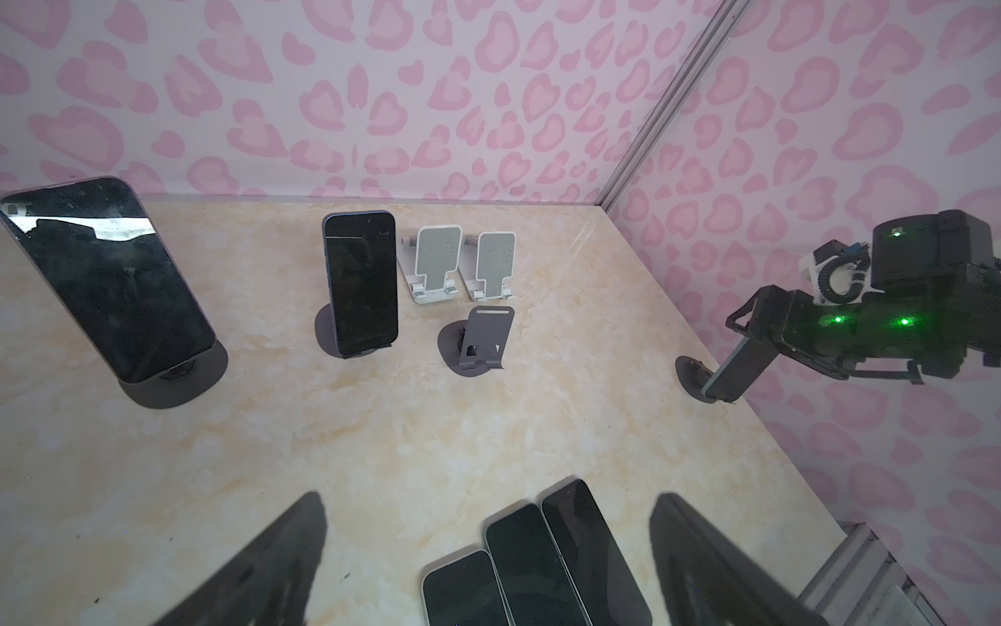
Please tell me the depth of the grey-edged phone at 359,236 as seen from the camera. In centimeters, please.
34.6 centimeters
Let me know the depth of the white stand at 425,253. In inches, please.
18.5 inches
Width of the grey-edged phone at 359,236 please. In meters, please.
0.068 meters
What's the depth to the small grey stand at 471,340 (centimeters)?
42.6 centimeters
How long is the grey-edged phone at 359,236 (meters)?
0.144 meters
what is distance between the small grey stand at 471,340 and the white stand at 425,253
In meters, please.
0.131 meters
